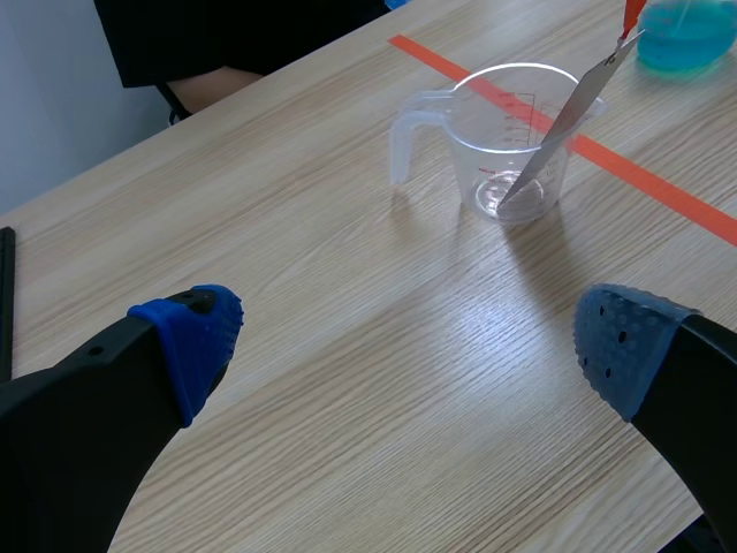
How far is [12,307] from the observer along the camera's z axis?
16.42 inches

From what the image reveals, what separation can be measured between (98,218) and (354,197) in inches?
11.01

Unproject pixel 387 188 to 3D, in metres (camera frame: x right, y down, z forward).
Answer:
(0.014, -0.087, 0.404)

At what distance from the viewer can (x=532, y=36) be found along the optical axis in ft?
1.618

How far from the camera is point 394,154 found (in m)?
0.363

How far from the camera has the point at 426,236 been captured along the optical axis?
0.361 metres

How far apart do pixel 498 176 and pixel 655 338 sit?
237mm

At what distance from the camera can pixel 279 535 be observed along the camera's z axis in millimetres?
257

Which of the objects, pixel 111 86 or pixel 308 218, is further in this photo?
pixel 111 86

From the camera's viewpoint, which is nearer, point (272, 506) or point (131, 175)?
point (272, 506)

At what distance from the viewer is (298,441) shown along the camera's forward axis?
11.30 inches

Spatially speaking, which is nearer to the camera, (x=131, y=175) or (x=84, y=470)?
(x=84, y=470)

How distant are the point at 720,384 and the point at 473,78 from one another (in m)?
0.304

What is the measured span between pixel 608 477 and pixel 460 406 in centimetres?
8.7

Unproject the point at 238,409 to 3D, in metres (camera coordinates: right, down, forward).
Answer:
(-0.091, 0.084, 0.309)

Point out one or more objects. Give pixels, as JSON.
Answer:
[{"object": "clear beaker", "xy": [506, 139]}]

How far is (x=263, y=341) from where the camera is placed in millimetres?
337

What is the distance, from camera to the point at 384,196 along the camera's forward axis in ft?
1.308
